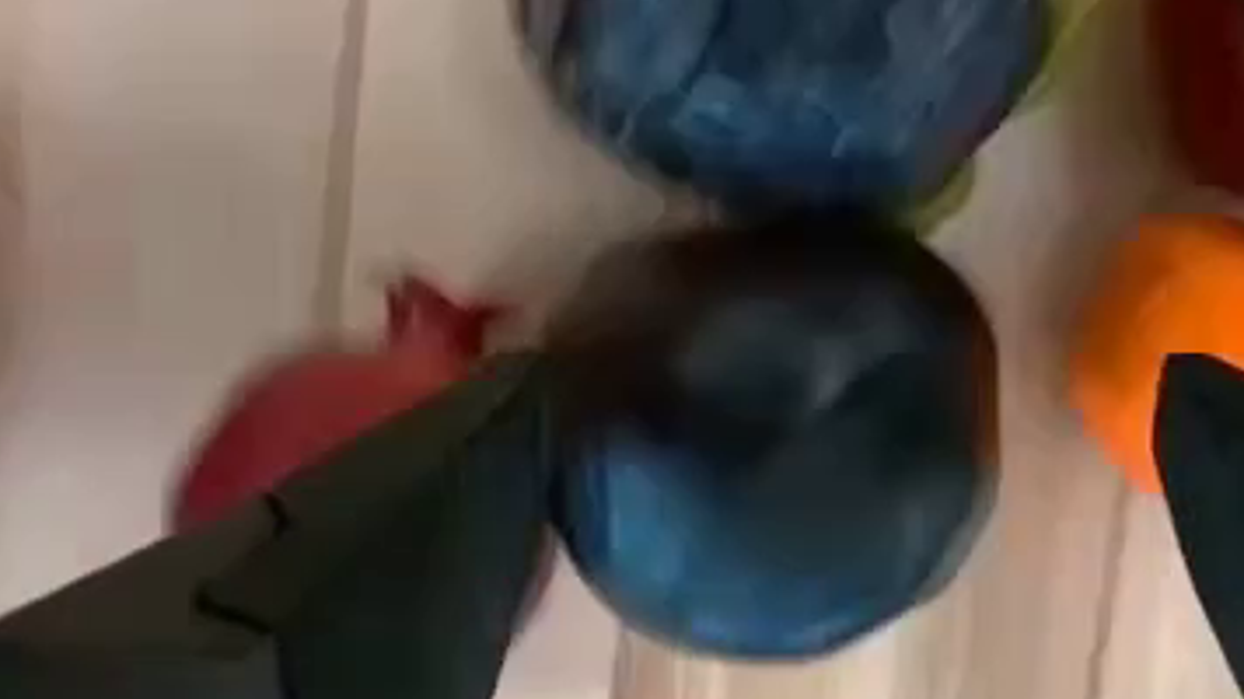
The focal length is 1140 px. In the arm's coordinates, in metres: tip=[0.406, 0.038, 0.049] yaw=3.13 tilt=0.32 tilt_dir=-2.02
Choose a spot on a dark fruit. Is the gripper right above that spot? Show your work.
Dark fruit: at (767, 428)
Spot straight below the gripper: (839, 382)
Gap right in the picture ≈ -0.007 m
Gap up in the picture ≈ -0.005 m
Picture right, in the arm's axes = (cos(yaw), sin(yaw)) = (cos(3.13), sin(3.13)) = (-1.000, 0.012)
Picture up, in the arm's axes = (-sin(yaw), cos(yaw)) = (-0.012, -1.000)
Move = gap right × picture right + gap up × picture up = -0.007 × (-1.000, 0.012) + (-0.005) × (-0.012, -1.000) = (0.007, 0.005) m
Target = tip + move = (0.406, 0.038) + (0.007, 0.005) = (0.413, 0.043) m
Length of the move = √(0.007² + 0.005²) = 0.009 m
Lined up (within 0.02 m)? 0.009 < 0.02, so yes
